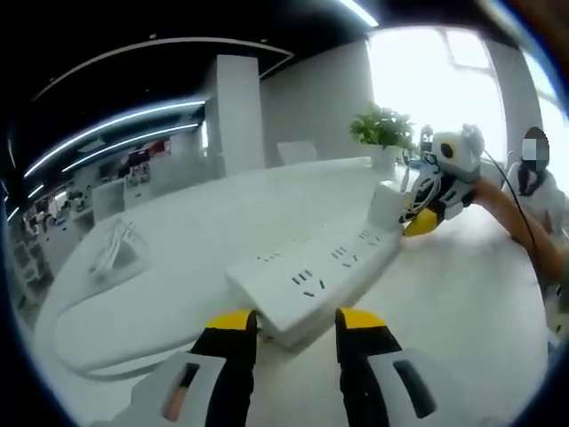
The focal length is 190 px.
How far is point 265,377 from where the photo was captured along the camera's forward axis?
0.087m

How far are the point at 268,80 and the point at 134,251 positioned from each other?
4.010m

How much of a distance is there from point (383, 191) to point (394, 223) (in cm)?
3.9

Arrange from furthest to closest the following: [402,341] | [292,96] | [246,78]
[292,96] > [246,78] > [402,341]

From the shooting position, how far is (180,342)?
101 mm

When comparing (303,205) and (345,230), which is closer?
(345,230)

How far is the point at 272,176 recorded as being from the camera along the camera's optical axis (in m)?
0.590

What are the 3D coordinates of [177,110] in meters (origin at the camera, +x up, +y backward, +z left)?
(2.423, -3.048, 2.509)

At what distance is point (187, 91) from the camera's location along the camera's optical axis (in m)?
2.656

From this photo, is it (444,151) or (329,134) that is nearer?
(444,151)

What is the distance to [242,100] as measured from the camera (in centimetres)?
224.8

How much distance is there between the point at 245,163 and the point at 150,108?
264.4 centimetres

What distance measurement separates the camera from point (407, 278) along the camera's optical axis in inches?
6.21

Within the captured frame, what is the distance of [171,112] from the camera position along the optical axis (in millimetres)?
2998

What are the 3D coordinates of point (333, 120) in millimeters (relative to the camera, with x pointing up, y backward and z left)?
(1492, -2468, -629)

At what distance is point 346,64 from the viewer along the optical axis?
6.307ft

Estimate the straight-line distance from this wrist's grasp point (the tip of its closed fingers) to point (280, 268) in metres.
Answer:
0.020

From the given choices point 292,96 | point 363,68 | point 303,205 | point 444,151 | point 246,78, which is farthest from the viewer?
point 292,96

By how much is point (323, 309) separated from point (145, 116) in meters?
4.614

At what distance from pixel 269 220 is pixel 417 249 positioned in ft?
0.715

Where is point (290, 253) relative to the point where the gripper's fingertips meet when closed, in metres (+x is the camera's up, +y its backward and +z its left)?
(0.024, -0.026, -0.002)

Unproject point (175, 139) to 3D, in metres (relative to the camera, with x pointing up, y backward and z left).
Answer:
(1.967, -3.592, 2.787)

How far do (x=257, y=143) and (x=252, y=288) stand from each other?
284.0 cm

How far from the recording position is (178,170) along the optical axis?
3.010 feet

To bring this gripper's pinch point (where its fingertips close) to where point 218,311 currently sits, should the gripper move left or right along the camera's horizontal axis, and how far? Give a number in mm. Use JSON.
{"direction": "left", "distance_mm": 58}

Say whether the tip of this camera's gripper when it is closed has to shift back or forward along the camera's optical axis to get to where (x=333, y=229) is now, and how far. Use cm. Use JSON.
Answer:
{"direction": "forward", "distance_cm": 6.5}

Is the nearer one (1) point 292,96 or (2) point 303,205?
(2) point 303,205
